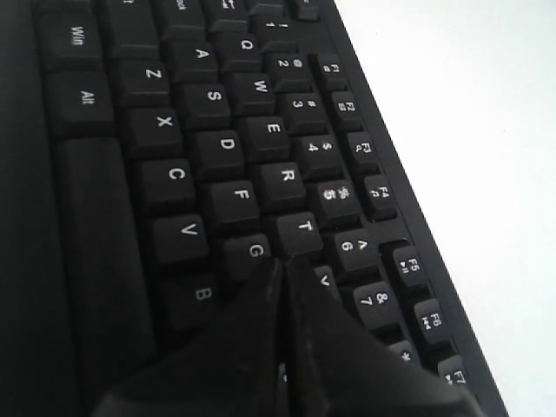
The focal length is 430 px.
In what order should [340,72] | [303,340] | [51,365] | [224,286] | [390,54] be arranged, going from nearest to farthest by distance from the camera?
[303,340], [51,365], [224,286], [340,72], [390,54]

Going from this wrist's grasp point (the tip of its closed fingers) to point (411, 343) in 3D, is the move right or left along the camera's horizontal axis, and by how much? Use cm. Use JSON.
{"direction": "right", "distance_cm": 4.2}

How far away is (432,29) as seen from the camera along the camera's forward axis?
0.867 ft

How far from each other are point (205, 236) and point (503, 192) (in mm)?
172

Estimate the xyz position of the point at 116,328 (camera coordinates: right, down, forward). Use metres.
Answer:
(-0.040, 0.035, 0.109)

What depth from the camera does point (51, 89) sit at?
0.13m

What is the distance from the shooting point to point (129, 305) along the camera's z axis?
0.11m

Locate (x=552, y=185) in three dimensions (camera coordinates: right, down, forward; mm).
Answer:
(158, -3, 247)

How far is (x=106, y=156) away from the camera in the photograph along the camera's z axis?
4.98 inches

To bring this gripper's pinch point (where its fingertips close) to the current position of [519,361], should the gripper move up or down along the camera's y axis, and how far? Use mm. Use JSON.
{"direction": "down", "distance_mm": 39}

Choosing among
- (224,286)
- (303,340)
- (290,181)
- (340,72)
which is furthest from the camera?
(340,72)

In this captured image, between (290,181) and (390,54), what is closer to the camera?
(290,181)

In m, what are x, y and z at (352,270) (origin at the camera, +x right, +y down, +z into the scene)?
(0.025, 0.026, 0.141)

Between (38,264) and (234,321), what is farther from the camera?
(38,264)

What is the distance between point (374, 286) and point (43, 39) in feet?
0.43

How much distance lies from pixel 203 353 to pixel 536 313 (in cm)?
19.0

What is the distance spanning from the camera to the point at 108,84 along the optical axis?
137 millimetres

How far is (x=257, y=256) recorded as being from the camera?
131 mm

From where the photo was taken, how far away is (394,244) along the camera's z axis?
0.15m

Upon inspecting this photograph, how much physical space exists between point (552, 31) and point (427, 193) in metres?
0.23

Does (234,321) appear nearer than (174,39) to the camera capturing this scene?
Yes

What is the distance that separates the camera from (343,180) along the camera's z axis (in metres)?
0.16

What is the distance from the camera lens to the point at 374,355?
6.8cm

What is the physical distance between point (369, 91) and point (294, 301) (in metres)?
0.12

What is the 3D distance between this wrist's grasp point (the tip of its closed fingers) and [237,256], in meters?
0.02

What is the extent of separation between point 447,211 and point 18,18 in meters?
0.19

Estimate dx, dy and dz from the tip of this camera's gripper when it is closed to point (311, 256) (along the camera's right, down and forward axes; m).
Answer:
(0.010, -0.012, 0.019)
